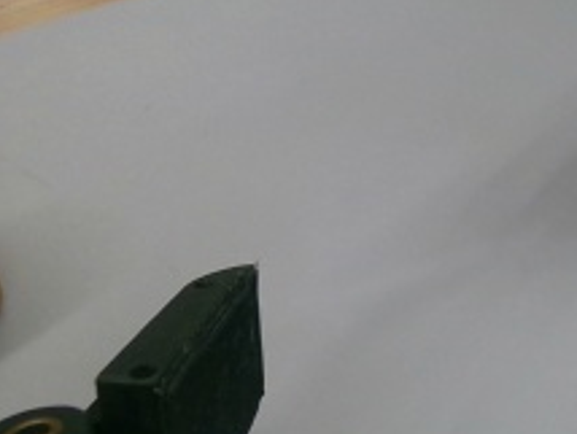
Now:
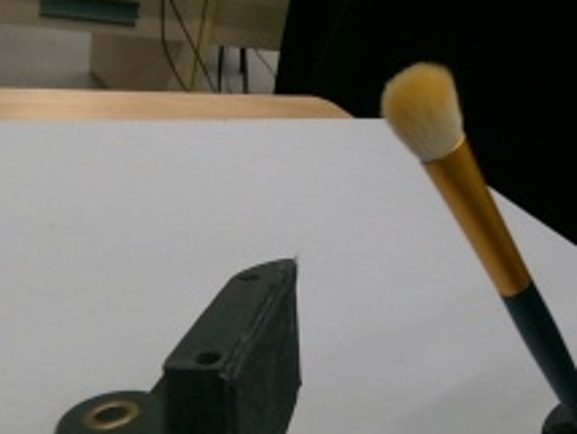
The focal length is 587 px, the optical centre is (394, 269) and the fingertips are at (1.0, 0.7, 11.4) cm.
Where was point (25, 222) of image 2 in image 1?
[127, 110]
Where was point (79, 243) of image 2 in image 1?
[180, 119]
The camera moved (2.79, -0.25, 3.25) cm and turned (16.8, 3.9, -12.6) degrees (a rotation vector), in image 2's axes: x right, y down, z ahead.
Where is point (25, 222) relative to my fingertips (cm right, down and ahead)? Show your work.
Same point in image 1: (127, 110)
Lens distortion: small
Corrected for the turn = (127, 110) rotated by (-16.8, -3.9, 12.6) degrees = (114, 225)
Disparity in x = 114 - 25 = 89 px
Pixels from centre = 114 - 394 = -280 px
Depth = (focal length * move right - pixels from centre * move ahead) / disparity = (587 * 2.79 - (-280) * 3.25) / 89 = (1637.73 - (-910)) / 89 = 2547.73 / 89 = 28.6 cm
Right of the camera: about -18.1 cm
Down from the camera: about -2.3 cm
From the fingertips = (right, down, depth) - fingertips = (-18.1, -2.3, 28.6) - (1.0, 0.7, 11.4) = (-19.1, -3.0, 17.2) cm
Is that point where the fingertips would close? no
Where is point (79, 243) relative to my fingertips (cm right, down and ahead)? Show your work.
Same point in image 1: (180, 119)
Lens distortion: small
Corrected for the turn = (180, 119) rotated by (-16.8, -3.9, 12.6) degrees = (163, 245)
Disparity in x = 163 - 79 = 84 px
Pixels from centre = 163 - 394 = -231 px
Depth = (focal length * move right - pixels from centre * move ahead) / disparity = (587 * 2.79 - (-231) * 3.25) / 84 = (1637.73 - (-750.75)) / 84 = 2388.48 / 84 = 28.4 cm
Right of the camera = (x - centre x) * depth / focal length = (79 - 394) * 28.4 / 587 = -15.2 cm
Down from the camera = (y - centre y) * depth / focal length = (243 - 269) * 28.4 / 587 = -1.3 cm
From the fingertips = (right, down, depth) - fingertips = (-15.2, -1.3, 28.4) - (1.0, 0.7, 11.4) = (-16.2, -2.0, 17.0) cm
Is that point where the fingertips would close? no
